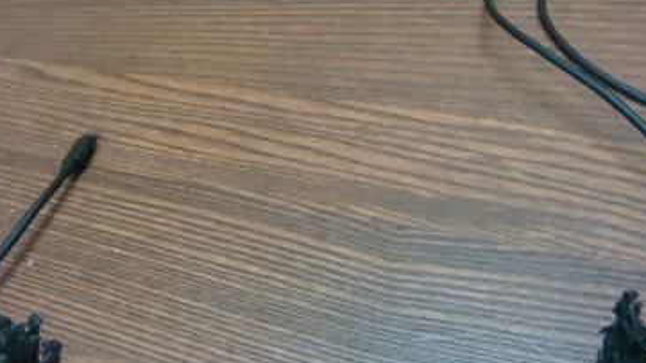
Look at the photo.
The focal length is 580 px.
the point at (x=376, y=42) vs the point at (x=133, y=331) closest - The point at (x=133, y=331)
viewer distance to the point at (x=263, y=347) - 24.0 cm
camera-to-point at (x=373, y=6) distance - 37.4 cm
